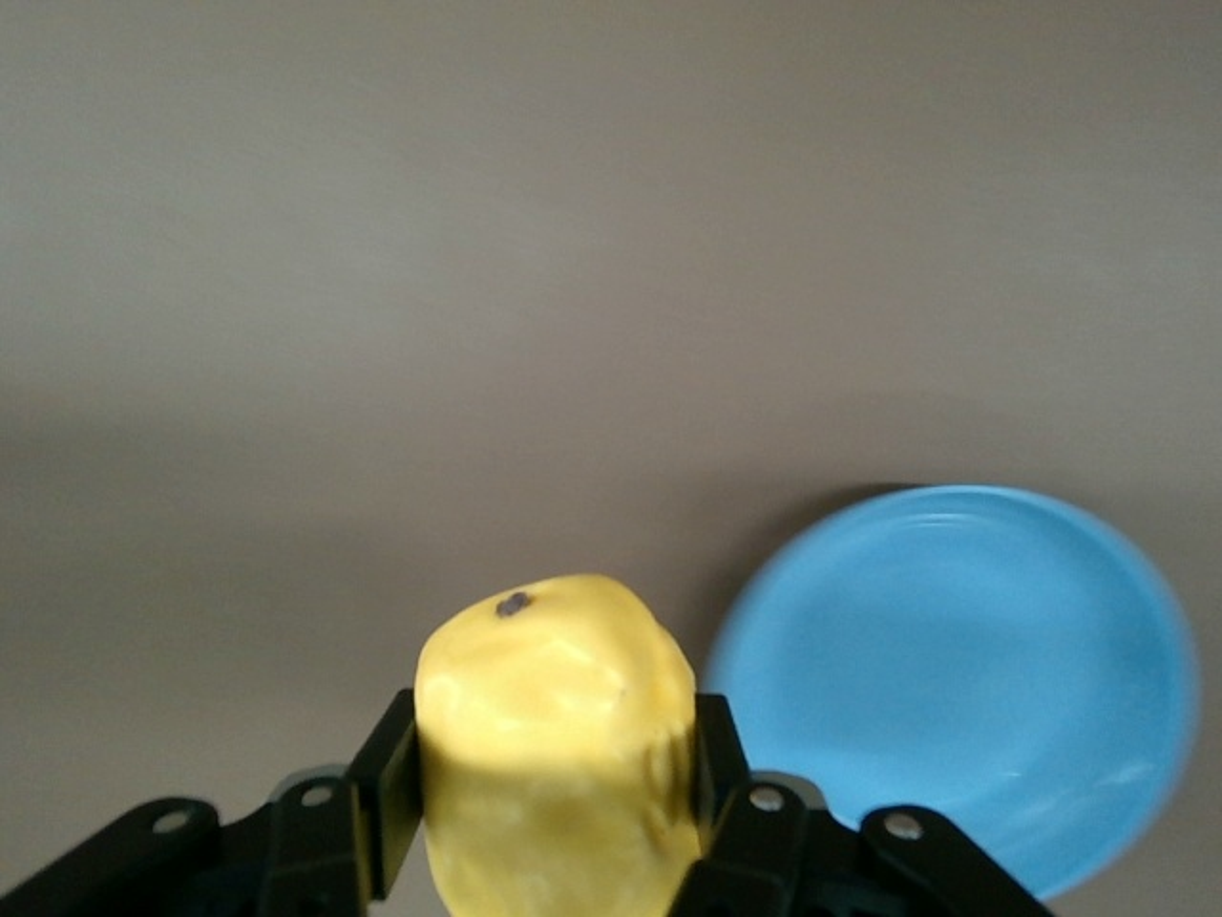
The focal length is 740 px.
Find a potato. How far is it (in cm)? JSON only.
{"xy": [554, 736], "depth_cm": 13.0}
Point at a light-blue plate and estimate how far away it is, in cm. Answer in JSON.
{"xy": [967, 669], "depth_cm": 33.0}
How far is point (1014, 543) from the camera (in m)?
0.32
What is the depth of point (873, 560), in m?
0.33
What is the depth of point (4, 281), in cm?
33.9
